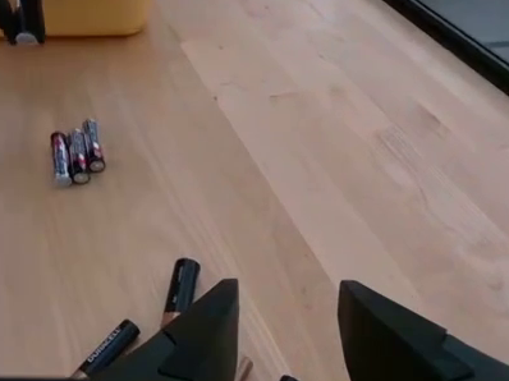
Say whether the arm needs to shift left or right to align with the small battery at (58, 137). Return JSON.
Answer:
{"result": "left"}
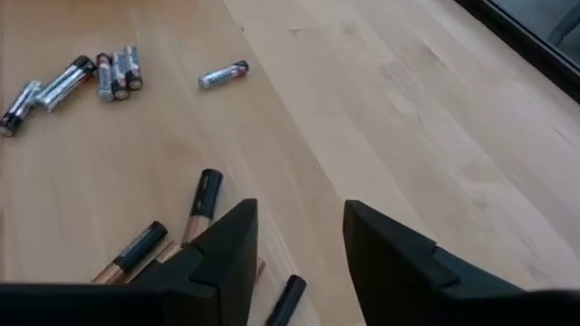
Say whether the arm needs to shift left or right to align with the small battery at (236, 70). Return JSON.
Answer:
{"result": "left"}
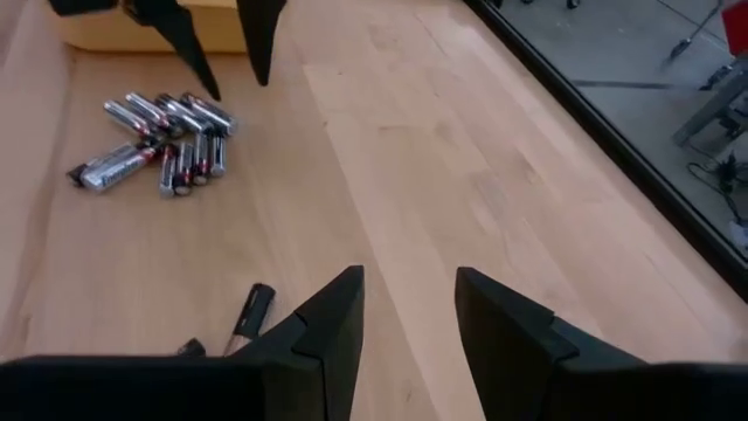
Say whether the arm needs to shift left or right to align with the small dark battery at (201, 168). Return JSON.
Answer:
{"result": "left"}
